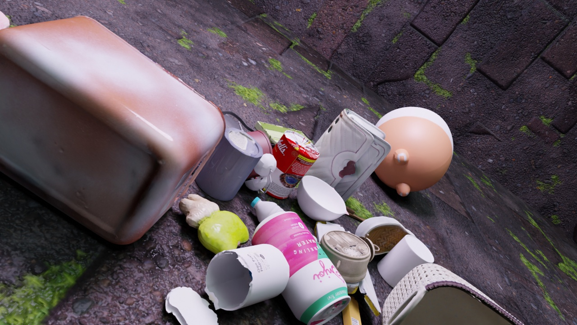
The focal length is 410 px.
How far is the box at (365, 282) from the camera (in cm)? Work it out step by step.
Opposite edges: (315, 224), (381, 310)
True size parallel to the image plane ≈ 19.8 cm
Apparent size = √((381 − 315)² + (310 − 224)²) = 108 px
Depth = focal length × true size / apparent size = 410 × 19.8 / 108 = 75.2 cm
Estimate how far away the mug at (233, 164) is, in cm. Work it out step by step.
Opposite edges: (248, 135), (210, 197)
True size parallel to the image plane ≈ 12.8 cm
Apparent size = √((248 − 210)² + (197 − 135)²) = 73 px
Depth = focal length × true size / apparent size = 410 × 12.8 / 73 = 71.9 cm
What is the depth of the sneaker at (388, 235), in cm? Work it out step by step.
Opposite edges: (365, 219), (393, 248)
True size parallel to the image plane ≈ 8.8 cm
Apparent size = √((393 − 365)² + (248 − 219)²) = 40 px
Depth = focal length × true size / apparent size = 410 × 8.8 / 40 = 90.2 cm
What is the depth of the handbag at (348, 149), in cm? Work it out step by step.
Opposite edges: (370, 122), (324, 182)
True size parallel to the image plane ≈ 17.6 cm
Apparent size = √((370 − 324)² + (182 − 122)²) = 76 px
Depth = focal length × true size / apparent size = 410 × 17.6 / 76 = 94.9 cm
